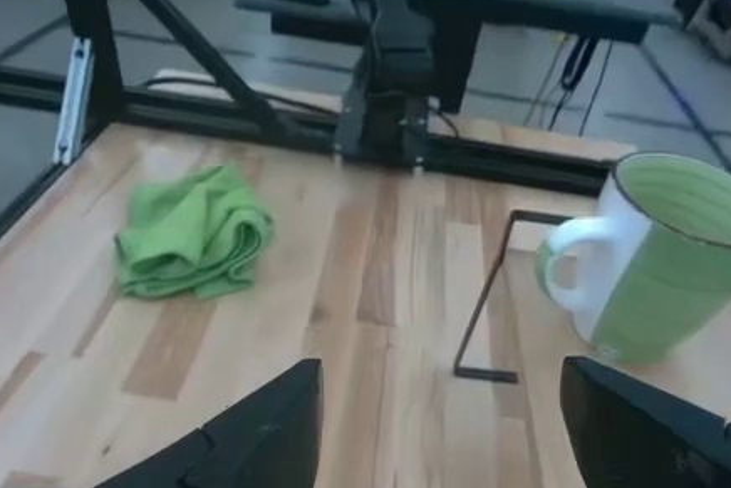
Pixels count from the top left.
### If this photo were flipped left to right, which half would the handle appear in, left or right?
left

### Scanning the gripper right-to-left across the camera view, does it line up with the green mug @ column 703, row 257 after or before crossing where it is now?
before

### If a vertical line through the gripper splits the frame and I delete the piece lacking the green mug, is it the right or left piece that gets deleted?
left

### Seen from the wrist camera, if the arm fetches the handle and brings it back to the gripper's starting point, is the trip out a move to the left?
no

